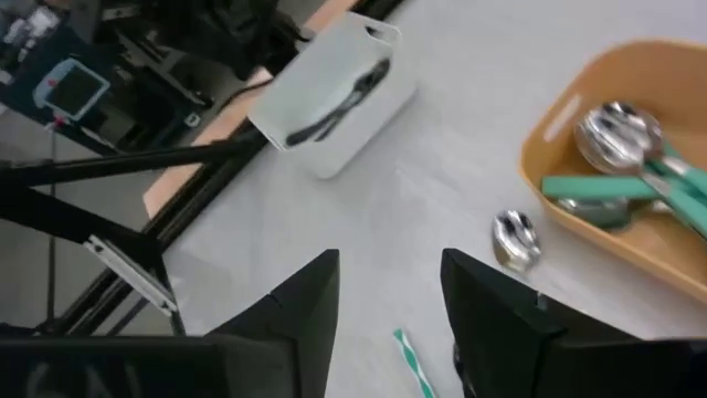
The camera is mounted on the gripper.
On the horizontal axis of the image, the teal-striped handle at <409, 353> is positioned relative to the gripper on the right.
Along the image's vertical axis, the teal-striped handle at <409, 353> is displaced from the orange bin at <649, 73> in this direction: down.
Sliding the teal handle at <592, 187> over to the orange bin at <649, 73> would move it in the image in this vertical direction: up.
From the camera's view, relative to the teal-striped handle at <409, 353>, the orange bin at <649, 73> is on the right.
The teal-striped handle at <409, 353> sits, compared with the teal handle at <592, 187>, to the left in the photo.
